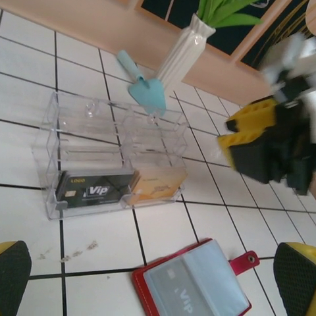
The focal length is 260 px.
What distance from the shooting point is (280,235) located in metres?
0.516

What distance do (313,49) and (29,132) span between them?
328 mm

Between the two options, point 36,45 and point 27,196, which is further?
point 36,45

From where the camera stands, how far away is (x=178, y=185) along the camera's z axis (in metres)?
0.389

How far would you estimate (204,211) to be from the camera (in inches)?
17.16

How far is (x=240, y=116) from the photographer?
296mm

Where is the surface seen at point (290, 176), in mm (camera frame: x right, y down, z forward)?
(117, 16, 233)

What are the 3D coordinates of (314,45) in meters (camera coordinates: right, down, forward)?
(0.123, -0.089, 0.209)

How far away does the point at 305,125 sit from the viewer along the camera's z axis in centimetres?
23.3

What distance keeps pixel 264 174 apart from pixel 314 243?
421 mm

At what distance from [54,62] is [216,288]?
0.458 metres

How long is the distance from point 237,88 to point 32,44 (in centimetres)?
63.4

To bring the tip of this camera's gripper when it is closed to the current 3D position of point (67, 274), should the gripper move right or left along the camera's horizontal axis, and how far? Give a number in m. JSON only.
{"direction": "left", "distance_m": 0.089}

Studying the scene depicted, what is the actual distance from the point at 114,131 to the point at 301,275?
388 millimetres

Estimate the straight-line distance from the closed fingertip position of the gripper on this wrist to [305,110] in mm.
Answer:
201

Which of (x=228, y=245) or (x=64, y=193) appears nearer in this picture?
(x=64, y=193)

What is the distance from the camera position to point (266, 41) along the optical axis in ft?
2.482

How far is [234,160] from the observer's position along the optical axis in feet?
0.897

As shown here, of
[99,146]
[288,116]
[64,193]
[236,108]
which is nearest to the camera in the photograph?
[288,116]

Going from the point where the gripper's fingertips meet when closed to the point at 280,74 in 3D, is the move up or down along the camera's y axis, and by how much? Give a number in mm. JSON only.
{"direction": "up", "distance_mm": 97}

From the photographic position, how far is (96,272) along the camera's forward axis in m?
0.275

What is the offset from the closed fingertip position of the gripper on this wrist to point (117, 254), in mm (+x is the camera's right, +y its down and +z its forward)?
(-45, 78, 208)

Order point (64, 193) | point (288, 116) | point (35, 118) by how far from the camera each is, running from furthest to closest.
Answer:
1. point (35, 118)
2. point (64, 193)
3. point (288, 116)

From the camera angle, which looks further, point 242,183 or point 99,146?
point 242,183

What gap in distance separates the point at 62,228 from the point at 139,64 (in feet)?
1.703

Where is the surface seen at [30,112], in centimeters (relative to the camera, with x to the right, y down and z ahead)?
(-18.3, -6.5, 36.5)

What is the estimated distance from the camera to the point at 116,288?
27.6 centimetres
